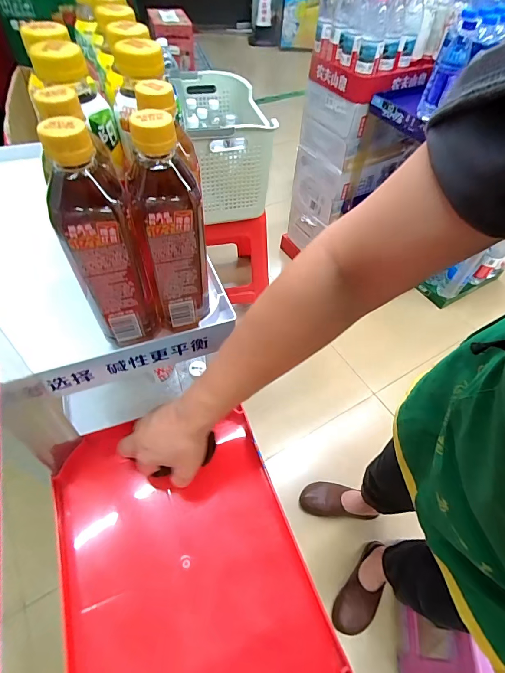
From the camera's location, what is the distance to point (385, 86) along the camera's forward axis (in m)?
1.047

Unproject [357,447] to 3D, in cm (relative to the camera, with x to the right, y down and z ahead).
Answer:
(35.3, 37.2, 116.5)

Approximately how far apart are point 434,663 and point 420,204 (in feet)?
3.131

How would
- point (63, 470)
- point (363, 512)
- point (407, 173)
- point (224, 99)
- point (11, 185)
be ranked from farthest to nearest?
point (224, 99)
point (363, 512)
point (11, 185)
point (63, 470)
point (407, 173)

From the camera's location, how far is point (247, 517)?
406 millimetres

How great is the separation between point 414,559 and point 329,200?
3.842ft

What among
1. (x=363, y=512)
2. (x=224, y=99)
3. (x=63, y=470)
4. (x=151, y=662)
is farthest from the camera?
(x=224, y=99)

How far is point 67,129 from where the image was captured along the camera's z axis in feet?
0.730

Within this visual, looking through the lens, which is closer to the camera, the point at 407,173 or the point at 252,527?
the point at 407,173

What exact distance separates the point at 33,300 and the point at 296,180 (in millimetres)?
1119

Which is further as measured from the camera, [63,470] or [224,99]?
[224,99]

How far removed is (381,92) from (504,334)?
979 millimetres

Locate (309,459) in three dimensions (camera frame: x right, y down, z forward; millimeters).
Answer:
(185, 403, 1136)

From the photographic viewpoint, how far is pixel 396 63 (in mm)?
1007

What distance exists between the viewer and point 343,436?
1.187 meters

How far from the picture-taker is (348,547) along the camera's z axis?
3.289 ft

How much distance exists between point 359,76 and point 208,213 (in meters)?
0.584

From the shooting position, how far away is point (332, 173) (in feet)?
4.137

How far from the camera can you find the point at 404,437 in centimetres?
55.7

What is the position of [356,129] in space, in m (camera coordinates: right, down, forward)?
(0.333, -0.665, 1.111)

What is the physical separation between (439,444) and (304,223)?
122.6cm

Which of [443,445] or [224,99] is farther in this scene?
[224,99]

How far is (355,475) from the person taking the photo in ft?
3.637
